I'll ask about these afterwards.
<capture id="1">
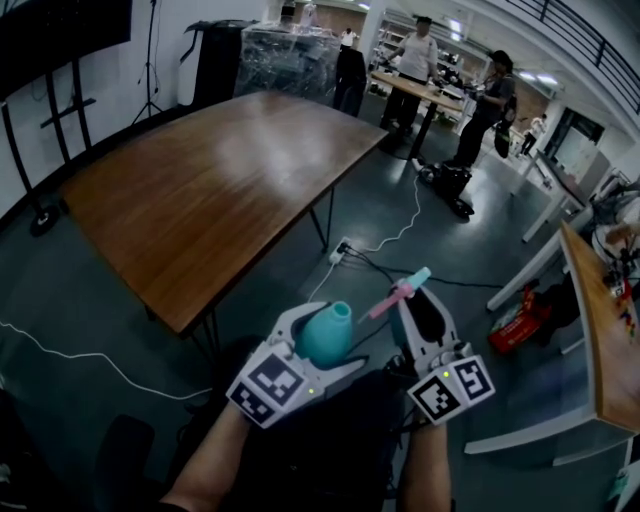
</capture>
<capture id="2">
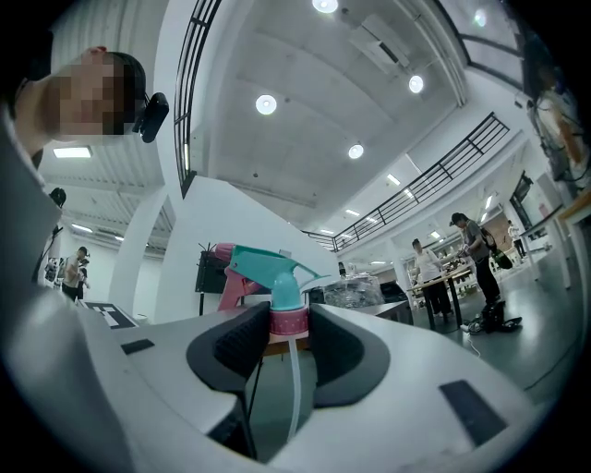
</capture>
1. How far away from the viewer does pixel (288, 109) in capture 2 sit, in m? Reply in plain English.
The depth of pixel (288, 109) in capture 2 is 3.02 metres.
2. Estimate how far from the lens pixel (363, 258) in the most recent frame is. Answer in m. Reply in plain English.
The distance from the camera to pixel (363, 258) in the most recent frame is 4.59 metres.
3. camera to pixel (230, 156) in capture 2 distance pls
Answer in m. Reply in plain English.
Pixel (230, 156) in capture 2 appears at a camera distance of 3.93 metres.
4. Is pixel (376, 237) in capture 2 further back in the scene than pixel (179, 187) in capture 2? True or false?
true
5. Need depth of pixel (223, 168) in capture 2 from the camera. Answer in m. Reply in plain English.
The depth of pixel (223, 168) in capture 2 is 4.24 metres.
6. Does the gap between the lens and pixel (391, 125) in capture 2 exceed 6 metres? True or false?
false
